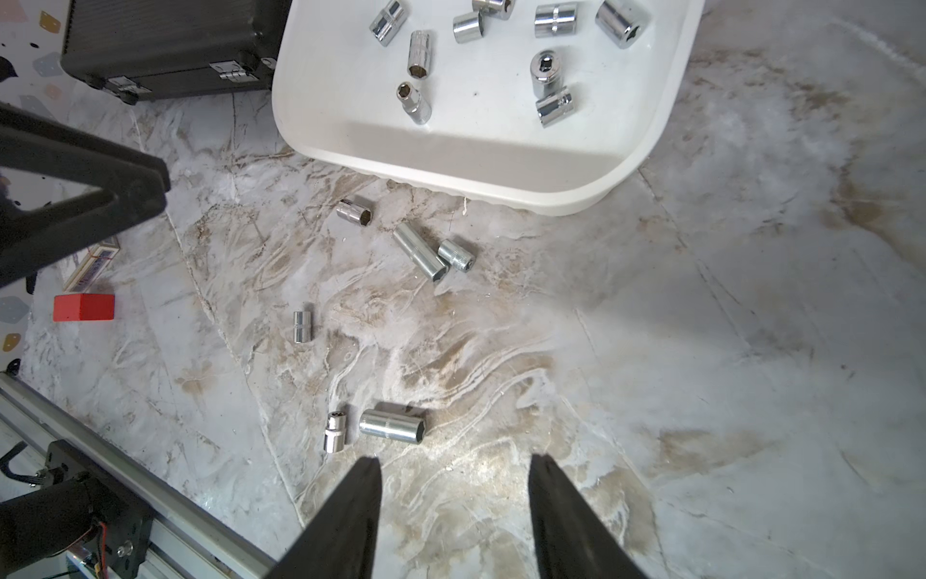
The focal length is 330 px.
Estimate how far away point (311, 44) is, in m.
0.236
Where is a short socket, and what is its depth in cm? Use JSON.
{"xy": [545, 65], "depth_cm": 21.0}
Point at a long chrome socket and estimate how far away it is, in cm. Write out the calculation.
Position in the image: (410, 240)
Edges: (396, 227), (442, 276)
Size in the image = sqrt((442 - 396)^2 + (276 - 227)^2) = 67 px
Actual size: about 5.1 cm
Depth = focal length * actual size / size in the image = 330 * 5.1 / 67 = 25.1 cm
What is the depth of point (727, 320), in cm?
18.3
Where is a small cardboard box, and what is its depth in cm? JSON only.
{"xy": [82, 268], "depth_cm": 38.7}
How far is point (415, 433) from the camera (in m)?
0.228
